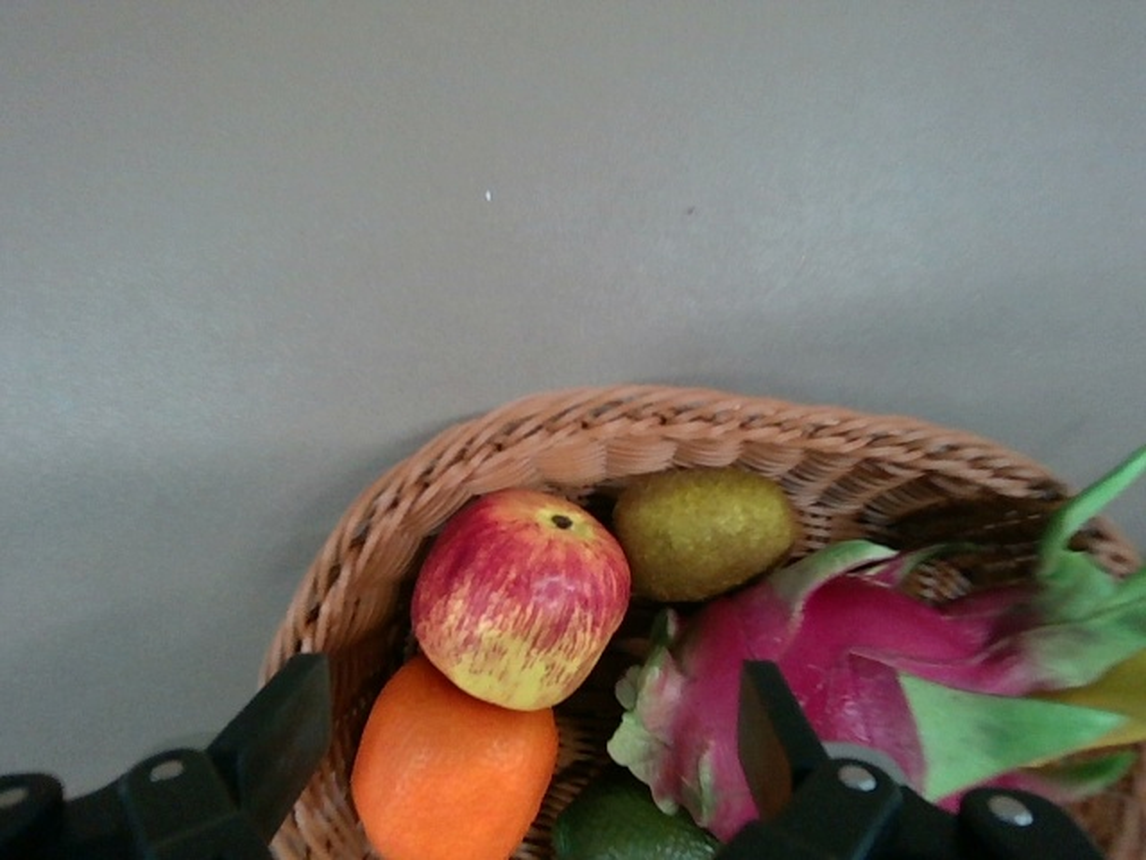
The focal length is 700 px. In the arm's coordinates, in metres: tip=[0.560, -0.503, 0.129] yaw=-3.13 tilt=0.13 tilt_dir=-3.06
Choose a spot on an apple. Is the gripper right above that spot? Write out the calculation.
Apple: pixel (521, 599)
Where the gripper would land: (525, 630)
Error right in the picture ~ -0.001 m
Error up in the picture ~ 0.009 m
Picture right, in the arm's axes = (cos(yaw), sin(yaw)) = (cos(-3.13), sin(-3.13)) = (-1.000, -0.012)
Picture up, in the arm's axes = (-sin(yaw), cos(yaw)) = (0.012, -1.000)
Move = error right * picture right + error up * picture up = -0.001 * (-1.000, -0.012) + 0.009 * (0.012, -1.000) = (0.001, -0.009) m
New position = tip + move = (0.560, -0.503) + (0.001, -0.009) = (0.561, -0.512) m
Length of the move = sqrt(0.001**2 + (-0.009)**2) = 0.009 m
Lined up (within 0.02 m)? 0.009 < 0.02, so yes
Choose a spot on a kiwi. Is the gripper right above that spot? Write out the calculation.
Kiwi: pixel (706, 531)
Where the gripper would land: (525, 630)
Error right in the picture ~ 0.063 m
Error up in the picture ~ 0.023 m
Picture right, in the arm's axes = (cos(yaw), sin(yaw)) = (cos(-3.13), sin(-3.13)) = (-1.000, -0.012)
Picture up, in the arm's axes = (-sin(yaw), cos(yaw)) = (0.012, -1.000)
Move = error right * picture right + error up * picture up = 0.063 * (-1.000, -0.012) + 0.023 * (0.012, -1.000) = (-0.063, -0.024) m
New position = tip + move = (0.560, -0.503) + (-0.063, -0.024) = (0.497, -0.527) m
Length of the move = sqrt((-0.063)**2 + (-0.024)**2) = 0.067 m
Lined up (within 0.02 m)? 0.067 >= 0.02, so no
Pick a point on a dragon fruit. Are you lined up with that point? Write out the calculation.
Dragon fruit: pixel (858, 672)
Where the gripper would land: (525, 630)
Error right in the picture ~ 0.100 m
Error up in the picture ~ -0.015 m
Picture right, in the arm's axes = (cos(yaw), sin(yaw)) = (cos(-3.13), sin(-3.13)) = (-1.000, -0.012)
Picture up, in the arm's axes = (-sin(yaw), cos(yaw)) = (0.012, -1.000)
Move = error right * picture right + error up * picture up = 0.100 * (-1.000, -0.012) + (-0.015) * (0.012, -1.000) = (-0.100, 0.014) m
New position = tip + move = (0.560, -0.503) + (-0.100, 0.014) = (0.460, -0.489) m
Length of the move = sqrt((-0.100)**2 + 0.014**2) = 0.101 m
Lined up (within 0.02 m)? 0.101 >= 0.02, so no
